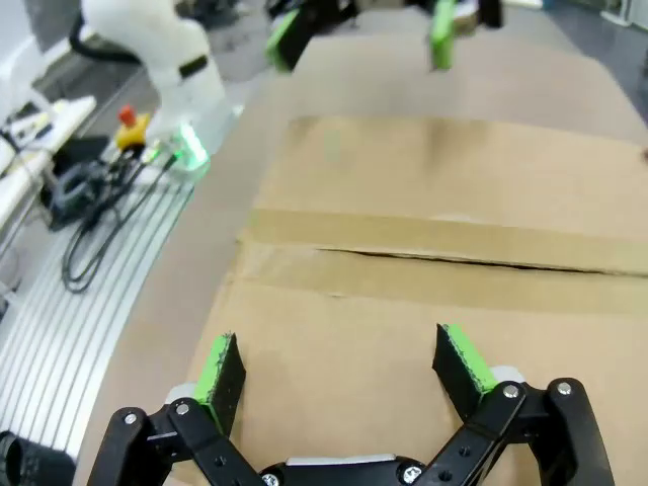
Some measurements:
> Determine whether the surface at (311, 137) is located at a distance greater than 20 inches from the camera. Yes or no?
no
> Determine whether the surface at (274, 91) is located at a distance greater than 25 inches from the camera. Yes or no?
no
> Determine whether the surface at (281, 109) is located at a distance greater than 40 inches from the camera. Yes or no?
no
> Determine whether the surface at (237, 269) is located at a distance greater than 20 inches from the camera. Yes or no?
no
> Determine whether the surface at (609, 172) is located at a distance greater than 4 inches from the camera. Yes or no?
yes
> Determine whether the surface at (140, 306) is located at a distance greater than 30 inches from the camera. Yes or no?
no
